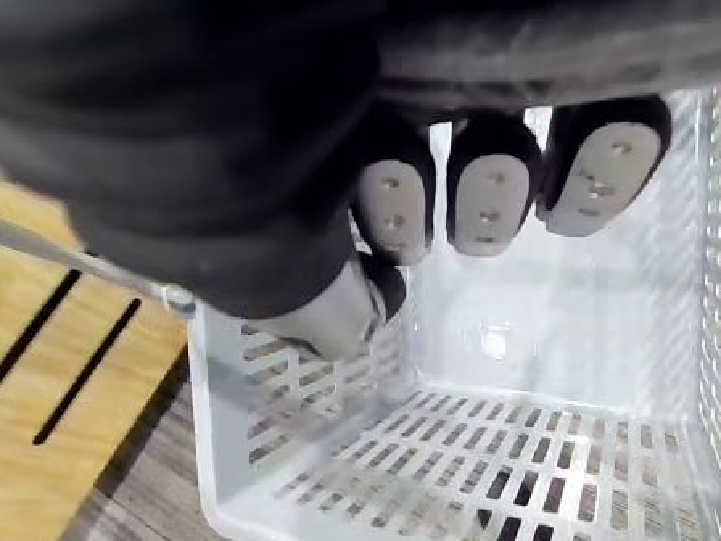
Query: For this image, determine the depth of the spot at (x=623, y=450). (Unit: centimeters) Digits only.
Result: 28.7
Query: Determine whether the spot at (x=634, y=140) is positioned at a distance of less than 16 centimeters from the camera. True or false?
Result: true
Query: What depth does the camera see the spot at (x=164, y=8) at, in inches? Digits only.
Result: 1.8
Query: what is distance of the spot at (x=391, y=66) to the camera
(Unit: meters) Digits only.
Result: 0.069
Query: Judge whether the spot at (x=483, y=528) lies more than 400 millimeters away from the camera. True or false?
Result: false
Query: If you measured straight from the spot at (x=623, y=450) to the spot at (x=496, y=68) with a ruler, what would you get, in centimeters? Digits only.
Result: 29.8
